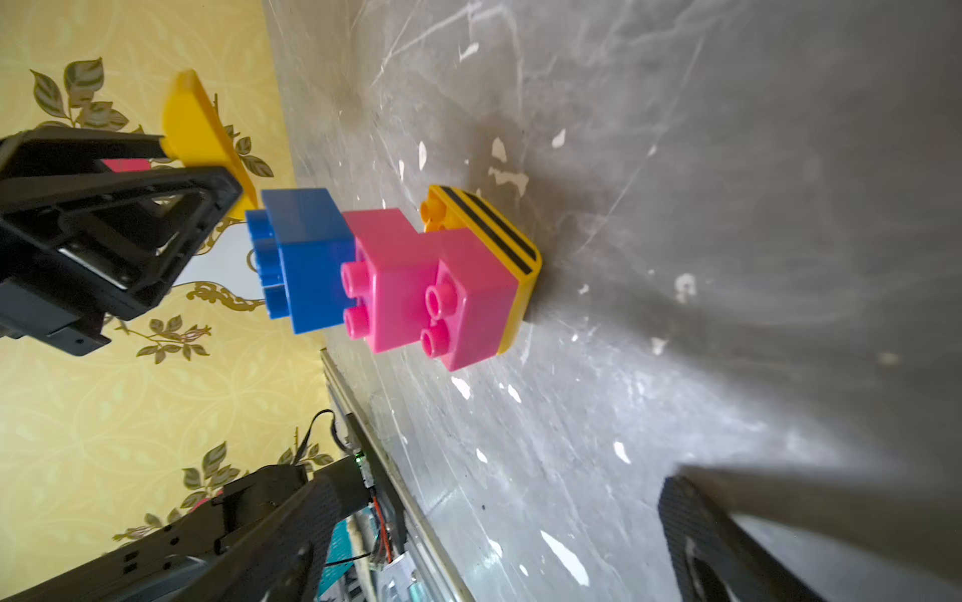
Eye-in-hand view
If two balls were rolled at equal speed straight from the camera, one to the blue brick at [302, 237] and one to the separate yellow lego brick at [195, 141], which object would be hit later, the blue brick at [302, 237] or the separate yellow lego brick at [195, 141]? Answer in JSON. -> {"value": "the separate yellow lego brick"}
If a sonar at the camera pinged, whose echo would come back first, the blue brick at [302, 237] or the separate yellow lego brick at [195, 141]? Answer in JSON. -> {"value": "the blue brick"}
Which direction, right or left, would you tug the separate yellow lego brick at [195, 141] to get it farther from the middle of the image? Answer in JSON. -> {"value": "left"}
